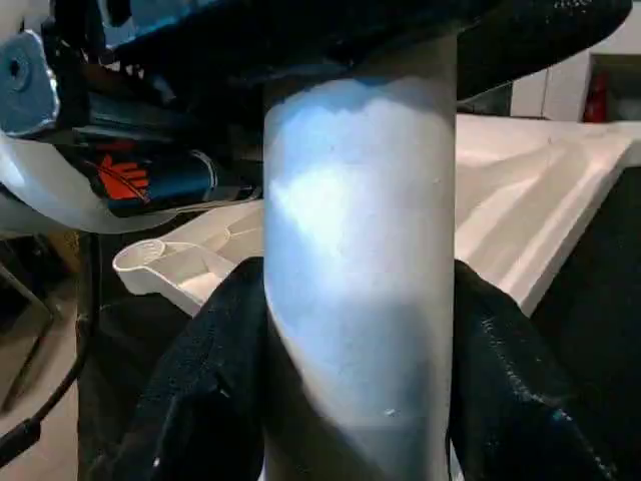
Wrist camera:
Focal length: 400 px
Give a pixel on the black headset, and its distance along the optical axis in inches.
I don't see a black headset.
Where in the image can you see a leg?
(x=362, y=252)
